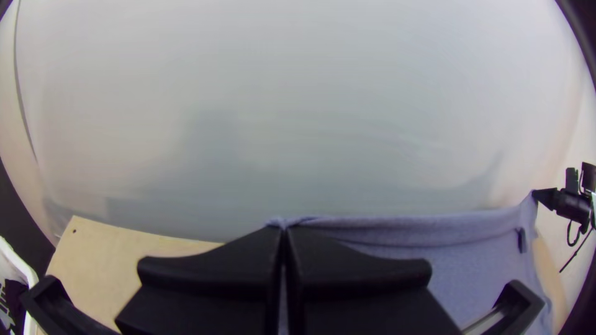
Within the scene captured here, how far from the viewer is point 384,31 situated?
0.20 m

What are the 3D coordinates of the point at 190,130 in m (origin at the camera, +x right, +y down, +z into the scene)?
(-0.126, -0.056, 0.271)

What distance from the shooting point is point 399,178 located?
1.147 feet

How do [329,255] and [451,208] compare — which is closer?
[329,255]

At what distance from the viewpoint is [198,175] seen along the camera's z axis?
314 millimetres

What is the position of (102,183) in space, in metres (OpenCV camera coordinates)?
(-0.357, 0.023, 0.313)

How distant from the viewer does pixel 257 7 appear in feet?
0.61

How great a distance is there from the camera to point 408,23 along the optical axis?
0.19 metres

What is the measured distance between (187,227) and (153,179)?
0.396 ft

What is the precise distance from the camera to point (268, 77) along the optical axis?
23.8 centimetres

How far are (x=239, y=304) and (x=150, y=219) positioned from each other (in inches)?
16.75

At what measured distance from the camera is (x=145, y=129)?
0.860 feet

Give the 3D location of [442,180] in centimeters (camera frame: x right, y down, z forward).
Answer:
(34.3, 1.8, 36.6)

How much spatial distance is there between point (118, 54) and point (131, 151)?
0.509 feet

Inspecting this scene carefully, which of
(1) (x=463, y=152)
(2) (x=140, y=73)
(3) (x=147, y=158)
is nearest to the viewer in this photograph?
(2) (x=140, y=73)

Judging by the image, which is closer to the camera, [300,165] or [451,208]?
[300,165]

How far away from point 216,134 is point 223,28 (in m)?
0.14

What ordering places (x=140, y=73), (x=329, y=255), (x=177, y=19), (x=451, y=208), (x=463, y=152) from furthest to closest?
(x=451, y=208) > (x=463, y=152) > (x=140, y=73) > (x=177, y=19) > (x=329, y=255)

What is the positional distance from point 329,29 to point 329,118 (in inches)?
4.65

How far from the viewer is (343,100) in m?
0.26

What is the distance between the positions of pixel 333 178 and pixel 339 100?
0.13 metres

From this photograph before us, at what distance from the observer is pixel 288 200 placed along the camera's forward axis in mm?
354

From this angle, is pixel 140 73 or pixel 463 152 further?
pixel 463 152
